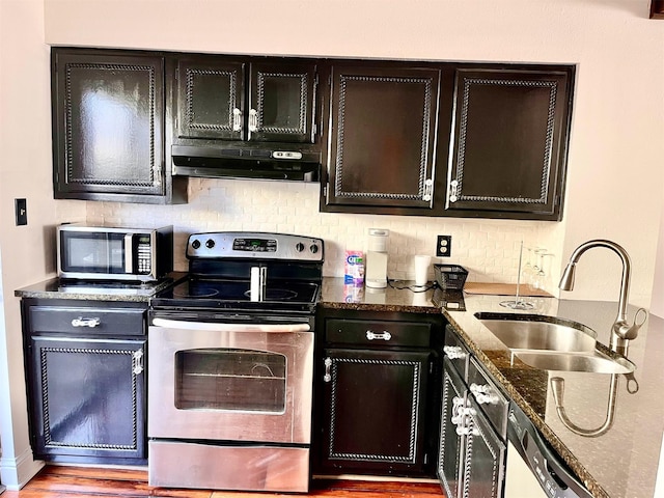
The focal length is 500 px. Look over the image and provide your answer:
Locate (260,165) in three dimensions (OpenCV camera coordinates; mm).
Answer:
(-342, -402, 2420)

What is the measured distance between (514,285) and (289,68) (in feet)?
5.34

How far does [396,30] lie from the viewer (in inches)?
93.0

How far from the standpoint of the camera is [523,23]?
2.34 m

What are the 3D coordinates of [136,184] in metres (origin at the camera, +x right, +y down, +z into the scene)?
(-0.97, -0.32, 2.50)

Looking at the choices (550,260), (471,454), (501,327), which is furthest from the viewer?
(550,260)

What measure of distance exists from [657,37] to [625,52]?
0.15m

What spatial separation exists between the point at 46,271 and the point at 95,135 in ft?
2.34

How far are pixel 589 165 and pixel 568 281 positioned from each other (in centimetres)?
91

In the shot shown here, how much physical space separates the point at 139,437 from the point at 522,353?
1.73m

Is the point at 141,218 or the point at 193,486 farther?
the point at 141,218

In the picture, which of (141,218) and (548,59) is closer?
(548,59)

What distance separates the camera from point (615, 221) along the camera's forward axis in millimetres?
2393

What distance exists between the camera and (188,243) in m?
2.76

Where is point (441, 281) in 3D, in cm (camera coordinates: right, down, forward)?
(56, 17, 257)

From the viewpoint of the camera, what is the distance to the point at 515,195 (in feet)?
8.04

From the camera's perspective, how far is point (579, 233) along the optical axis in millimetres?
2412

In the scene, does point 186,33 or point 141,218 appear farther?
point 141,218

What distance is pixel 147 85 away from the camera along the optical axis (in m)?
2.43

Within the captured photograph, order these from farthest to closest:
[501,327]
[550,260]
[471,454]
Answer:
[550,260] > [501,327] > [471,454]

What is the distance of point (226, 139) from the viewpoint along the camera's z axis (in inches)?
96.7

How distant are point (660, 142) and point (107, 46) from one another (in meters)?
2.63

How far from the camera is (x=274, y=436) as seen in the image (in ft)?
7.43
